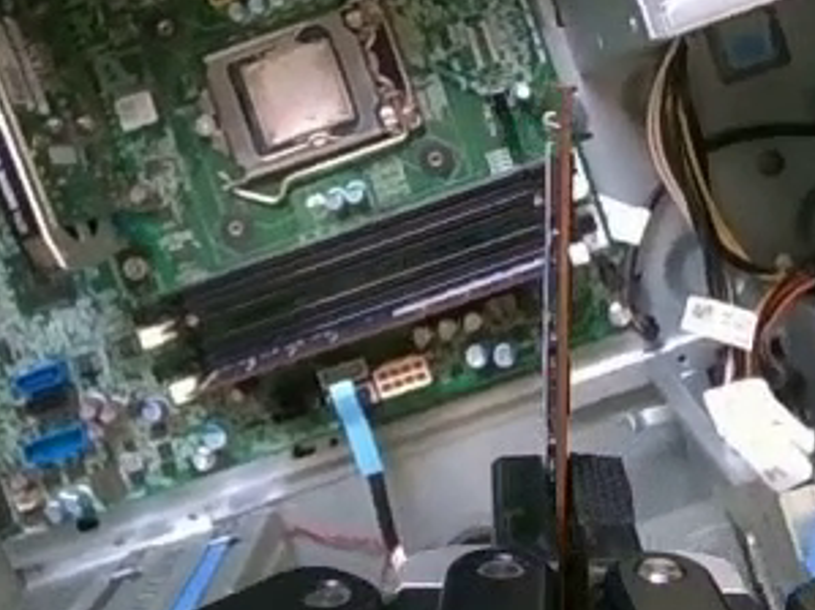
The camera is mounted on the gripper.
If the motherboard located at 186,74 gets towed away from the middle of the image, which side goes first, left or right?
=> left
Would cropping away the right half of the photo leave the part of the motherboard located at 186,74 in it?
=> yes
